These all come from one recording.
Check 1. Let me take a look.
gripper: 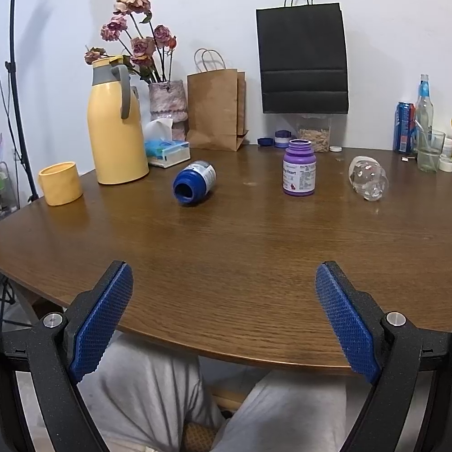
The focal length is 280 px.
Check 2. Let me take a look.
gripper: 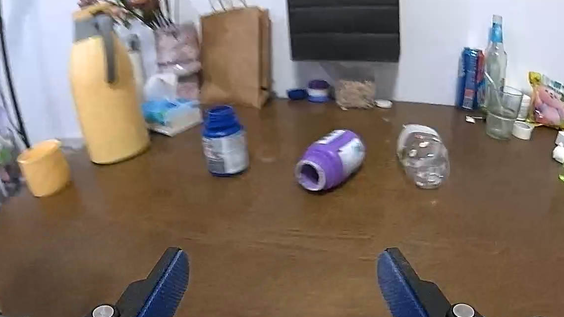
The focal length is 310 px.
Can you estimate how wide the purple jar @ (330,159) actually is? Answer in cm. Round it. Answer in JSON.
{"estimate_cm": 7}
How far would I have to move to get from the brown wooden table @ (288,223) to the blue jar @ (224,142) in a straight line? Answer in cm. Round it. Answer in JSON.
{"estimate_cm": 16}
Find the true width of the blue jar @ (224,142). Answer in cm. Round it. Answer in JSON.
{"estimate_cm": 7}
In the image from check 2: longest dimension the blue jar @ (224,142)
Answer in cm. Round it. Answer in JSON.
{"estimate_cm": 11}
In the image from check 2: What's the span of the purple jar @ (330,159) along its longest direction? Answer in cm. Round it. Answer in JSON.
{"estimate_cm": 11}
